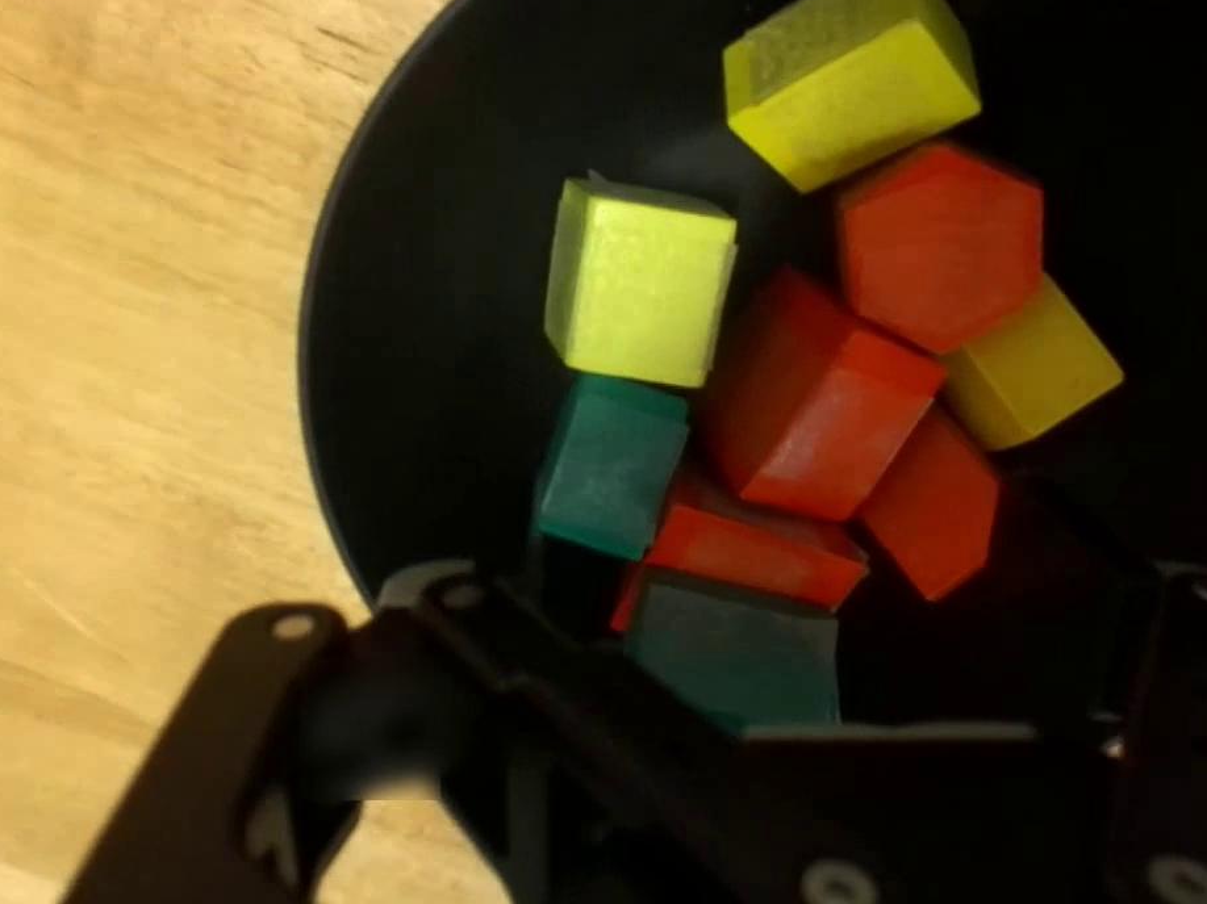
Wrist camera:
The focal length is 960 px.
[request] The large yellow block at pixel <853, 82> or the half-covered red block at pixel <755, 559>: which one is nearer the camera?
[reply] The large yellow block
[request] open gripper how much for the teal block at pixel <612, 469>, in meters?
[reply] 0.025 m
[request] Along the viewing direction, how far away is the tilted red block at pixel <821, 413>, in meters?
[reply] 0.184 m
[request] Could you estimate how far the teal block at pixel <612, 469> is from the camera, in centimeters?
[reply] 19.0 cm
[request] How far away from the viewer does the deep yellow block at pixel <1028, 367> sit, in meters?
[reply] 0.192 m
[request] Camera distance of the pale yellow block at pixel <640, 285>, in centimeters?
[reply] 18.4 cm
